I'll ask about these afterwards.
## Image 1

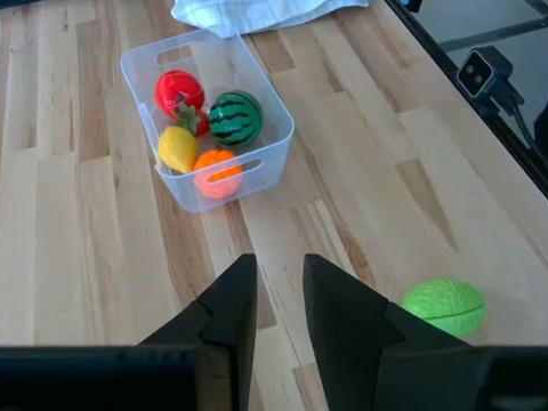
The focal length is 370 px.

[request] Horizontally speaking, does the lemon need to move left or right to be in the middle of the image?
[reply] right
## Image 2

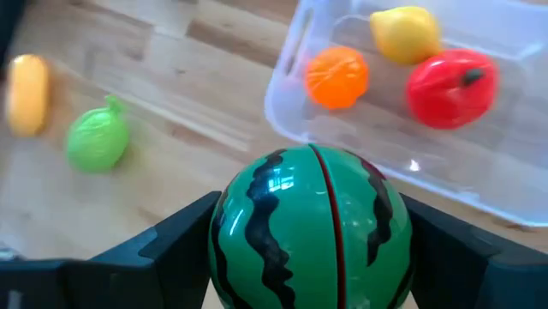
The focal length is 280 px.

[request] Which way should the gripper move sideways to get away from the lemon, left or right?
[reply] left
